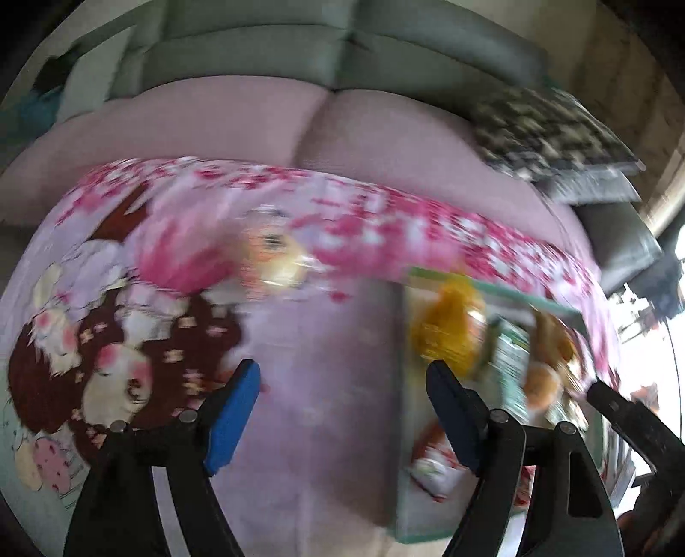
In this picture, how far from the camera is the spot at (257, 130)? 406mm
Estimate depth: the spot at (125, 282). 195mm
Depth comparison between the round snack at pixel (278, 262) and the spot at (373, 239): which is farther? The spot at (373, 239)
